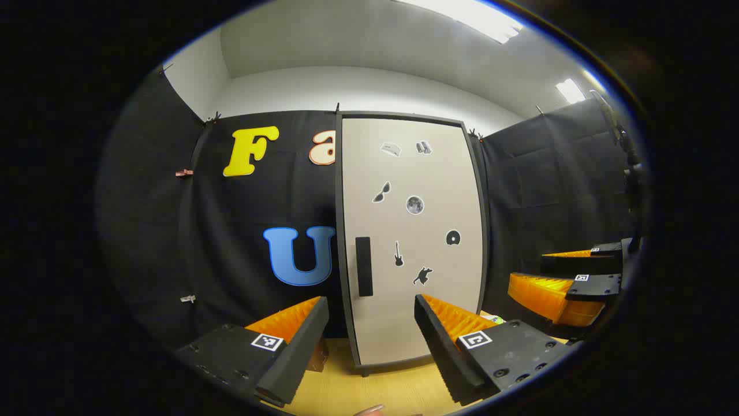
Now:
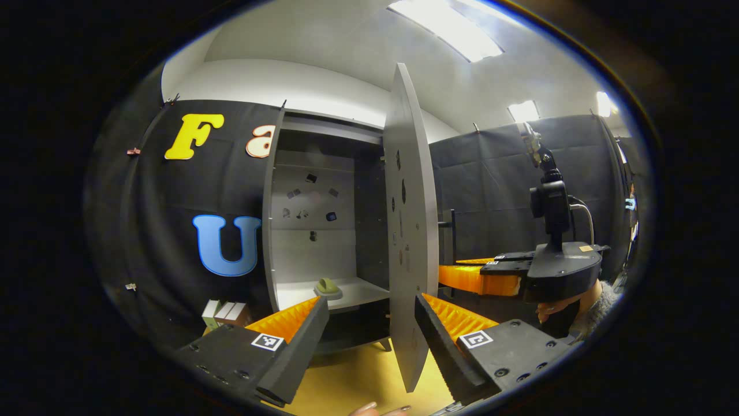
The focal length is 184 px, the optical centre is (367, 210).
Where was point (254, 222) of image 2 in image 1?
[328, 231]
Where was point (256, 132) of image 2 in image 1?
[316, 139]
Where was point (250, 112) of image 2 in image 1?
[304, 120]
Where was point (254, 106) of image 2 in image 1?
[307, 113]
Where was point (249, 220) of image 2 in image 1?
[323, 229]
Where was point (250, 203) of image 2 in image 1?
[323, 212]
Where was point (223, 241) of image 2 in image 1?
[295, 252]
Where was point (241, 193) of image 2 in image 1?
[311, 203]
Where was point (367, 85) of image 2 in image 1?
[417, 77]
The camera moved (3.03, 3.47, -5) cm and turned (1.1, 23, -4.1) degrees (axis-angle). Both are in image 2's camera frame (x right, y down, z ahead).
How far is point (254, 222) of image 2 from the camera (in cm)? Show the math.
In image 1: (328, 231)
Lens distortion: too large to triangulate
Depth: about 69.2 cm
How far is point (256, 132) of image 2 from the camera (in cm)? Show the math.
In image 1: (316, 139)
Lens distortion: too large to triangulate
Depth: about 71.7 cm
